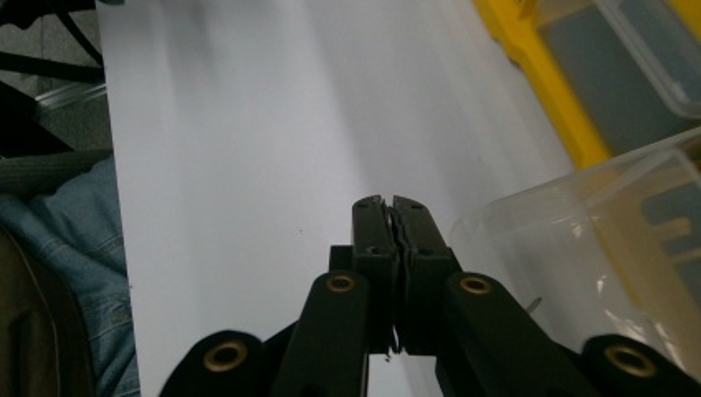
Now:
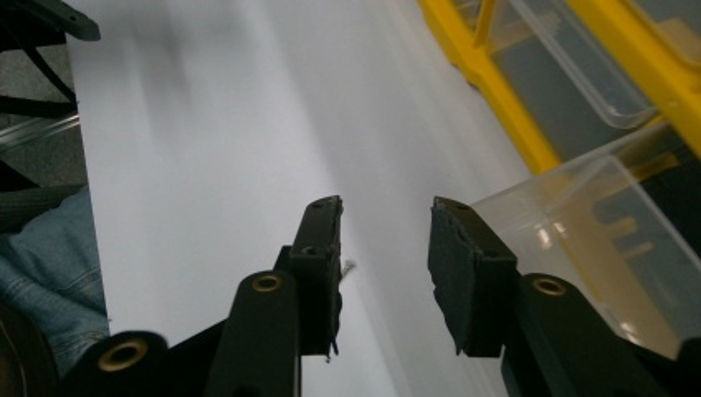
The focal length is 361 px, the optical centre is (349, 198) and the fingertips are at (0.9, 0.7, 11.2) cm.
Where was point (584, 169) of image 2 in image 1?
[639, 163]
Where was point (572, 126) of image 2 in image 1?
[629, 114]
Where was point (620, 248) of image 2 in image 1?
[669, 252]
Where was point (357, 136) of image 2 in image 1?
[387, 116]
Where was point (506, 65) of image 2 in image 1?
[555, 40]
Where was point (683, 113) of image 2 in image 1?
out of view
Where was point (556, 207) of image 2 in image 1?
[598, 203]
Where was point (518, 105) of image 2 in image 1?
[564, 86]
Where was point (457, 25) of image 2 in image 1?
out of view
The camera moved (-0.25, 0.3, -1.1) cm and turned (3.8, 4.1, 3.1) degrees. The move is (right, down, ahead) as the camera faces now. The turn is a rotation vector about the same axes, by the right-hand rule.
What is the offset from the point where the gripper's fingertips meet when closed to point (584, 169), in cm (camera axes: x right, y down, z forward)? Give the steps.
In image 1: (639, 163)
Lens distortion: small
With the camera's turn undone = (639, 163) rotated by (-3.8, -4.1, -3.1) degrees = (596, 174)
Disparity in x = 596 - 584 = 12 px
Pixels from centre = 596 - 349 = 247 px
Depth = (focal length · move right - pixels from centre · move ahead) / disparity = (361 · (-0.25) - 247 · (-1.1)) / 12 = (-90.25 - (-271.7)) / 12 = 181.45 / 12 = 15.1 cm
Right of the camera = (x - centre x) · depth / focal length = (584 - 349) · 15.1 / 361 = 9.8 cm
Down from the camera = (y - centre y) · depth / focal length = (169 - 198) · 15.1 / 361 = -1.2 cm
Offset = (right, down, depth) - fingertips = (9.8, -1.2, 15.1) - (0.9, 0.7, 11.2) = (8.9, -1.9, 3.9) cm
Would the fingertips close on that exact spot? no
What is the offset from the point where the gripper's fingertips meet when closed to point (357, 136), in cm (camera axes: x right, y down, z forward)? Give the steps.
In image 1: (387, 116)
Lens distortion: small
With the camera's turn undone = (387, 116) rotated by (-3.8, -4.1, -3.1) degrees = (357, 140)
Disparity in y = 140 - 136 = 4 px, too small to triangulate
Depth by eye ≈ 27.4 cm
Right of the camera = (x - centre x) · depth / focal length = (357 - 349) · 27.4 / 361 = 0.6 cm
Down from the camera = (y - centre y) · depth / focal length = (136 - 198) · 27.4 / 361 = -4.7 cm
Offset = (right, down, depth) - fingertips = (0.6, -4.7, 27.4) - (0.9, 0.7, 11.2) = (-0.3, -5.4, 16.2) cm
Would the fingertips close on that exact spot? no
